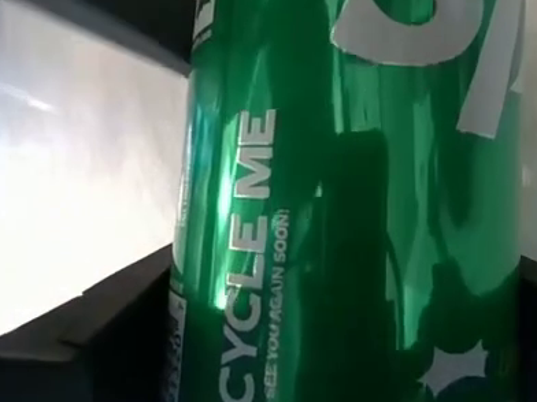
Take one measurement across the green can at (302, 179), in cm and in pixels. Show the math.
Actual size ≈ 5.6 cm
Edge pixels: (184, 178), (520, 183)
Size in the image = √((520 - 184)² + (183 - 178)²) = 336 px
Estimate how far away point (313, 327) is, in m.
0.061
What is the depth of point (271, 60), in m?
0.067
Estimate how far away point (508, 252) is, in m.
0.071
